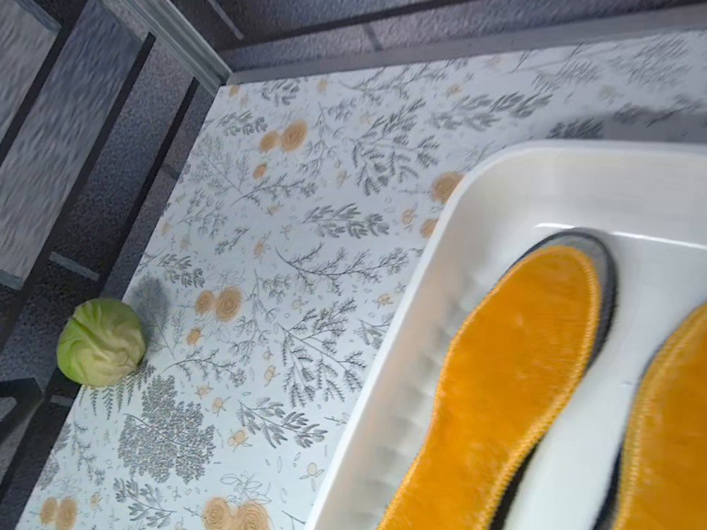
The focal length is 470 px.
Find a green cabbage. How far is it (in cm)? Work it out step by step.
Pixel: (101, 350)
Edge pixels: (67, 322), (137, 365)
Span in pixels = sqrt((137 - 67)**2 + (365 - 322)**2) = 82 px
True span ~ 8.7 cm
Distance from the camera = focal length * true span / span in pixels = 470 * 8.7 / 82 = 49.9 cm
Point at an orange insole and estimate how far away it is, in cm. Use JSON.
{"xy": [518, 356], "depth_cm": 29.3}
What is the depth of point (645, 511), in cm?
23.3
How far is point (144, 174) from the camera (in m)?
0.71
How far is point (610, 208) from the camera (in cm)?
31.5
